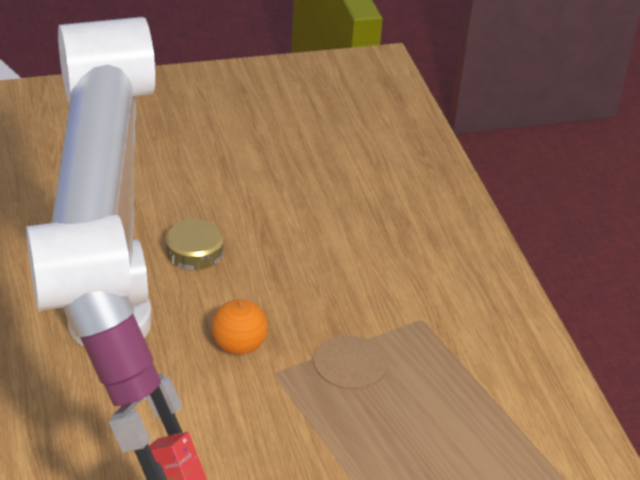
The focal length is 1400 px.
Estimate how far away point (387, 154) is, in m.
2.294
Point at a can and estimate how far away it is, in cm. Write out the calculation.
Position in the image: (194, 244)
Opposite edges: (166, 245), (223, 245)
Size in pixels = 223 - 166 = 57 px
Real size ≈ 8.3 cm
Depth = focal length × real size / size in pixels = 1400 × 8.3 / 57 = 203.9 cm
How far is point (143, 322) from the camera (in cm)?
190.7
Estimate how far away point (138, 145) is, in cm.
227.2
